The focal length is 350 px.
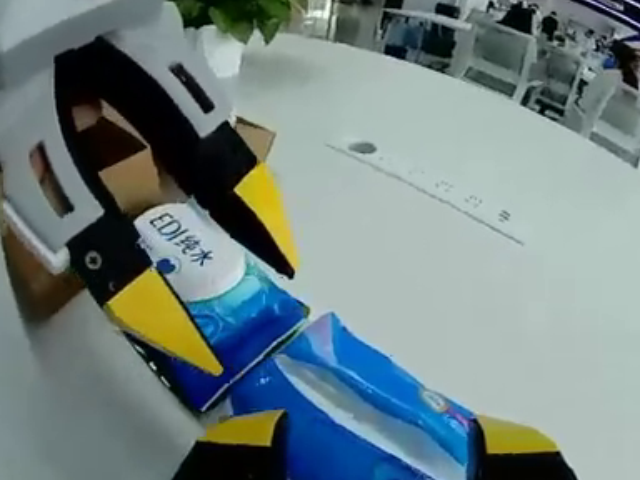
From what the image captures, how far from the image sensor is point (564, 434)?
0.19 metres

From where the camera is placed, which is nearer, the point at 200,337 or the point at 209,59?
the point at 200,337

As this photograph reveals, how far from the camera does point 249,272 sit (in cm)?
21.8

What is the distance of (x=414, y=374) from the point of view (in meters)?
0.23

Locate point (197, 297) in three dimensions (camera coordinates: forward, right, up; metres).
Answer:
(0.197, -0.073, -0.033)

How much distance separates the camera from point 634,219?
1.378 ft

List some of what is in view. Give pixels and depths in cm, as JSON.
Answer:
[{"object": "paler pack", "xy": [204, 300], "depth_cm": 19.7}, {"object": "table", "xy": [545, 272], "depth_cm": 31.6}, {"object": "brown shoe box", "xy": [115, 149], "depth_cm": 34.3}, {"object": "blue pack", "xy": [365, 427], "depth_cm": 15.0}, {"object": "flush power strip", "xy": [440, 184], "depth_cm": 42.4}]

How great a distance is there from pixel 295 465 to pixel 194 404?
0.08 metres

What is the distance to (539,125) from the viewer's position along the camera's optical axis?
0.68 meters

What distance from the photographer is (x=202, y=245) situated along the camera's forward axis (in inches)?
8.82

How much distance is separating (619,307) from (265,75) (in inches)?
30.47

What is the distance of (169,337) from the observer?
0.341 feet

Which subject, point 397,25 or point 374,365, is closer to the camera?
point 374,365

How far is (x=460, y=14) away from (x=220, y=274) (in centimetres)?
540.2

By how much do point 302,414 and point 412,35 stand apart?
455.2 cm

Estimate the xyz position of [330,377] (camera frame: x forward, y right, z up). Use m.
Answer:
(0.171, 0.004, -0.070)

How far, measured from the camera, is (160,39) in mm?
111

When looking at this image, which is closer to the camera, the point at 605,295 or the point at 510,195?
the point at 605,295
